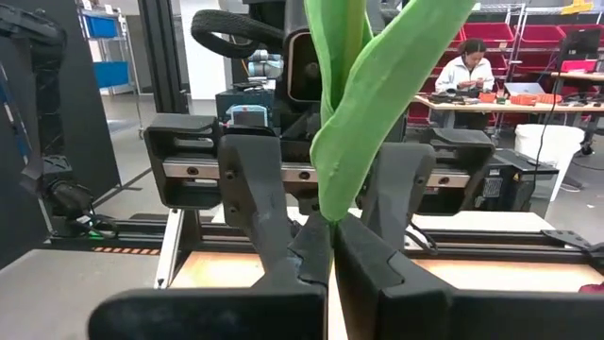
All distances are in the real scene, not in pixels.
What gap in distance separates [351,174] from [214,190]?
0.11 m

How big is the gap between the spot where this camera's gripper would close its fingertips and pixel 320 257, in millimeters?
39

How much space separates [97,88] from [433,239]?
289.1 centimetres

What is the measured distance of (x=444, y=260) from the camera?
1.774ft

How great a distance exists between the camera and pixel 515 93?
2739 mm

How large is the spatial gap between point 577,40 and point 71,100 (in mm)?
4923

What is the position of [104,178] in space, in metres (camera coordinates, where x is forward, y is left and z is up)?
(2.624, 1.728, -0.066)

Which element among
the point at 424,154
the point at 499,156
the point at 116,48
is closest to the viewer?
the point at 424,154

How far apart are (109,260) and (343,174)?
2.15 metres

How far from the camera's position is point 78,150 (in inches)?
91.43

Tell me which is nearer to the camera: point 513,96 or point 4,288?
point 4,288

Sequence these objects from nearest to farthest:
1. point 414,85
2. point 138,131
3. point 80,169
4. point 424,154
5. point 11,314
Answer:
point 414,85 → point 424,154 → point 11,314 → point 80,169 → point 138,131

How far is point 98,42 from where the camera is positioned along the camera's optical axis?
3.38 meters

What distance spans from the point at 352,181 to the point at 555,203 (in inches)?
124.31

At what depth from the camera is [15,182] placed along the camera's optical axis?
183.6 centimetres

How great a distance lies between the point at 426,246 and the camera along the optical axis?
544 mm

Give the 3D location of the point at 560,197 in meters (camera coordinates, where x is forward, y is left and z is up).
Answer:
(2.569, -2.179, -0.226)

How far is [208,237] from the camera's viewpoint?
1.936 feet

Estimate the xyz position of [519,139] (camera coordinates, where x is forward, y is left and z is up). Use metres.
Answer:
(2.356, -1.680, 0.249)

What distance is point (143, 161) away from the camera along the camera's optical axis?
133.74 inches

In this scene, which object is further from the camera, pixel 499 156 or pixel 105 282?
pixel 499 156

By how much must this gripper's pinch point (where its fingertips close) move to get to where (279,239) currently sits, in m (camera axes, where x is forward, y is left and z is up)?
(0.014, 0.020, -0.009)

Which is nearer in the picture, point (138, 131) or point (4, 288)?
point (4, 288)

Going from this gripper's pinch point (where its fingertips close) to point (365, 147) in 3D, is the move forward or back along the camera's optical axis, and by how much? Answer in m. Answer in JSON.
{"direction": "back", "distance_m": 0.018}

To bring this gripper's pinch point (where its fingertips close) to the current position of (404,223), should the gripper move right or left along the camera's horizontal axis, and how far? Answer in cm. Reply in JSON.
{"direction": "right", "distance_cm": 3.2}

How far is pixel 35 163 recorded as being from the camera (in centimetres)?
52.5

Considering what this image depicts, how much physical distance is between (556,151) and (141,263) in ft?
9.82
